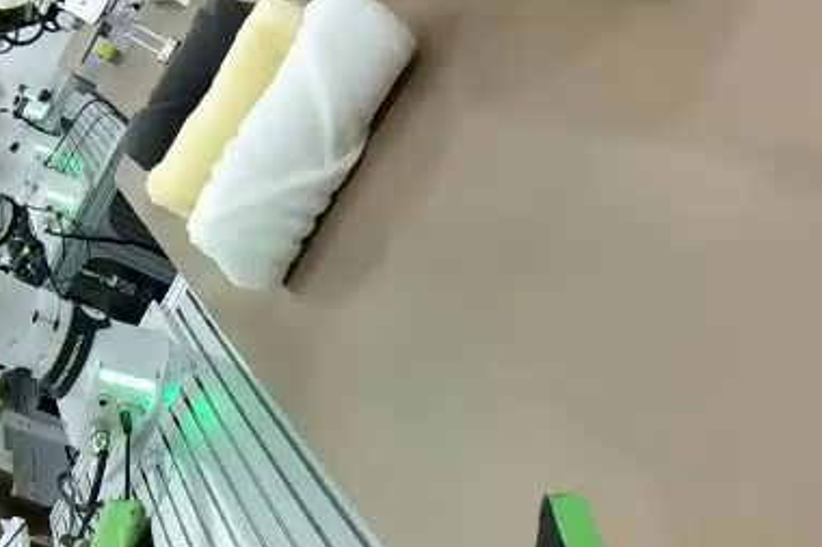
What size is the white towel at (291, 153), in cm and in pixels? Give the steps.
Real size ≈ 20.8 cm
Edges: (224, 272), (378, 3)
Size in pixels = √((378 − 224)² + (272 − 3)²) = 310 px
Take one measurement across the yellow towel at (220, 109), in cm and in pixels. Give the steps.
Real size ≈ 20.7 cm
Edges: (161, 206), (288, 0)
Size in pixels = √((288 − 161)² + (206 − 0)²) = 242 px
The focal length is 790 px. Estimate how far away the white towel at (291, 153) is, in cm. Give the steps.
Depth = focal length × real size / size in pixels = 790 × 20.8 / 310 = 53.0 cm
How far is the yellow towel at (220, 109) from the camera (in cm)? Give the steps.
Depth = focal length × real size / size in pixels = 790 × 20.7 / 242 = 67.6 cm
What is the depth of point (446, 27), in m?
0.526
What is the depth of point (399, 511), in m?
0.387
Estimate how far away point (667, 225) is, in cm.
32.1
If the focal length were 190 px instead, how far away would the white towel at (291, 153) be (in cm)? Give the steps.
Depth = focal length × real size / size in pixels = 190 × 20.8 / 310 = 12.7 cm
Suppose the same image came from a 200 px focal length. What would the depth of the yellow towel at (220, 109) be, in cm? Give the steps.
Depth = focal length × real size / size in pixels = 200 × 20.7 / 242 = 17.1 cm
